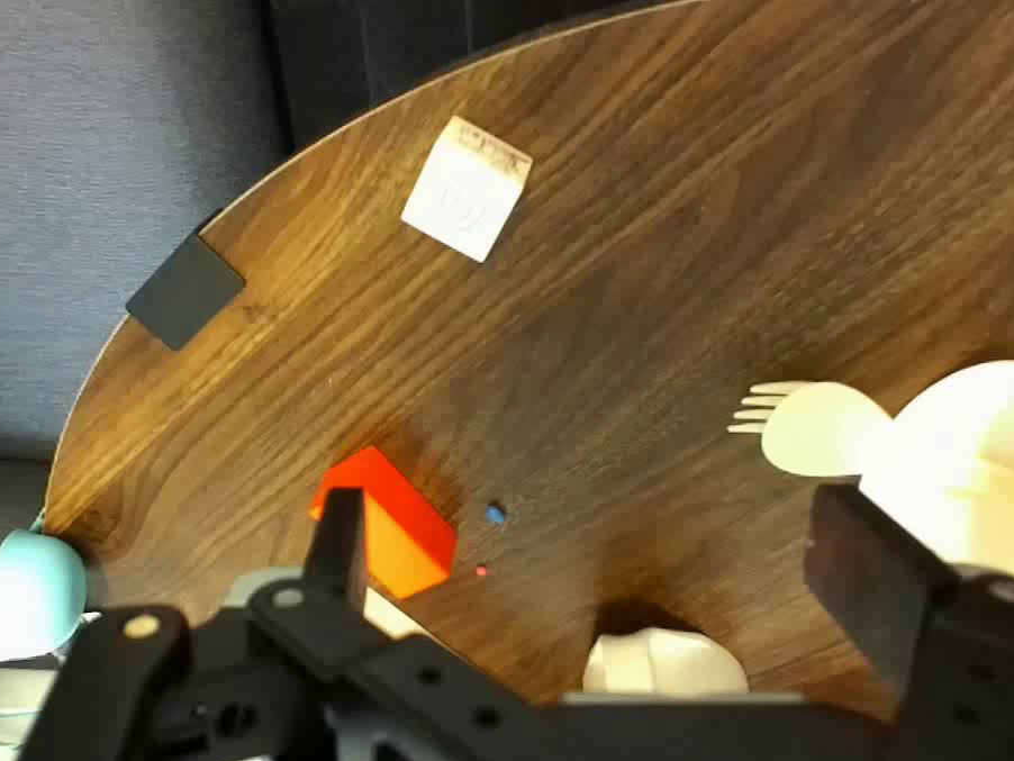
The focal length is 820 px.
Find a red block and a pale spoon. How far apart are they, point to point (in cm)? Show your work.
Red block: pixel (398, 528), depth ≈ 33.8 cm
Pale spoon: pixel (820, 429), depth ≈ 32.5 cm
Difference in the image plane ≈ 17.2 cm
Depth difference = 33.8 - 32.5 = 1.3 cm
Distance = sqrt(difference in the image plane^2 + depth difference^2) = sqrt(17.2^2 + 1.3^2) = 17.2 cm
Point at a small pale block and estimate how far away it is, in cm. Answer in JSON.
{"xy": [468, 189], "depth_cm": 26.6}
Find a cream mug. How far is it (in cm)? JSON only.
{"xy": [668, 663], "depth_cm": 35.0}
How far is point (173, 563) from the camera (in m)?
0.417
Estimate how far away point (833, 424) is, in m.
0.324
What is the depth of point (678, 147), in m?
0.278
